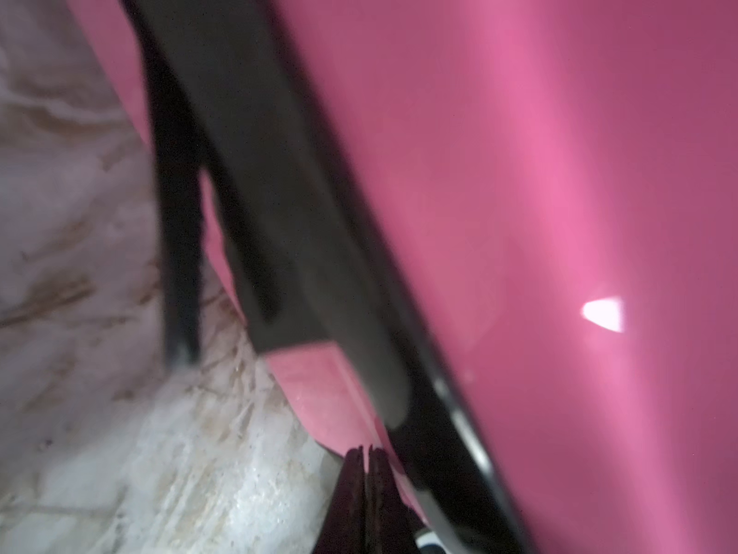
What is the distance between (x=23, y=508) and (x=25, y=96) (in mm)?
137

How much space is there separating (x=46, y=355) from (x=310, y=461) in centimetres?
12.4

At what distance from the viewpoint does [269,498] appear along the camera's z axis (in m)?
0.154

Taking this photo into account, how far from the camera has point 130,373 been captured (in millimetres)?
126

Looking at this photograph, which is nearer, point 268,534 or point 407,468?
point 407,468

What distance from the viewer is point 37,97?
118 millimetres

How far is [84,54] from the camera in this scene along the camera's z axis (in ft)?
0.421

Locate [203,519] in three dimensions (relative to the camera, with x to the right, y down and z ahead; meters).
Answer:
(-0.074, 0.101, 0.135)

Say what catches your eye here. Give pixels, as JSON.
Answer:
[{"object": "black zippers", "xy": [436, 432]}]

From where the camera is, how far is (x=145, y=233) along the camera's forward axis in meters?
0.135

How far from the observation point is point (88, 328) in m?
0.119

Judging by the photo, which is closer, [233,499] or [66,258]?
[66,258]

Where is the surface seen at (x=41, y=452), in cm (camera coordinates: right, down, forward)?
(-11.5, 5.8, 10.7)

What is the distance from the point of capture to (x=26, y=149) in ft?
0.377

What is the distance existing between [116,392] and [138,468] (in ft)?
0.099

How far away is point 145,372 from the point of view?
0.422 ft

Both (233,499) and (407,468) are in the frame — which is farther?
(233,499)
